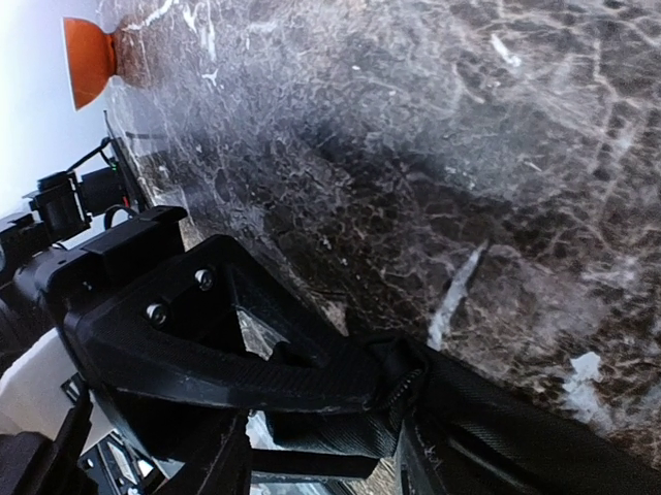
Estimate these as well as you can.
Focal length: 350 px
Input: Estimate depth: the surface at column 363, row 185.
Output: 84 mm.
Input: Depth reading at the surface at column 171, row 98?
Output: 181 mm.
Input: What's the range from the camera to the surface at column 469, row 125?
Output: 56 mm.
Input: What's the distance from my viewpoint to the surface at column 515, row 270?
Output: 59 mm.
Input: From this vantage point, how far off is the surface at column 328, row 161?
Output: 91 mm.
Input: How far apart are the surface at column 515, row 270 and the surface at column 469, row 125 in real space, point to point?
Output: 28 mm.
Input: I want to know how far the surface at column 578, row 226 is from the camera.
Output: 46 mm.
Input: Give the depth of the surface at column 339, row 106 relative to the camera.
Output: 81 mm.
